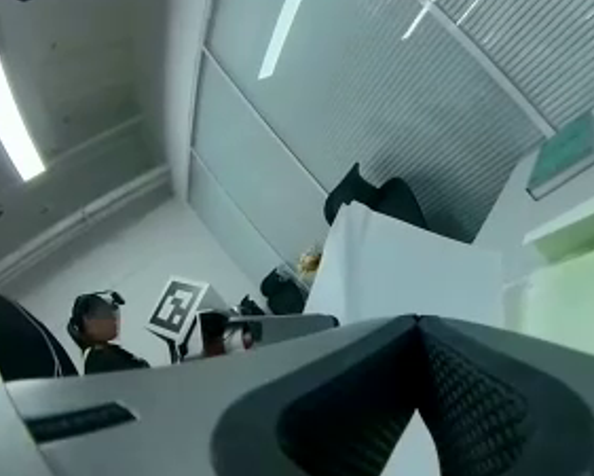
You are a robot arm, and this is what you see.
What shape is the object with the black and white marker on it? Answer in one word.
Cube
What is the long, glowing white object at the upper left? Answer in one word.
Light
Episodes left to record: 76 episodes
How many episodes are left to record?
76 episodes
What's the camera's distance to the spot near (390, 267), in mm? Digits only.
343
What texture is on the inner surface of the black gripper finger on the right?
A bumpy grid pattern
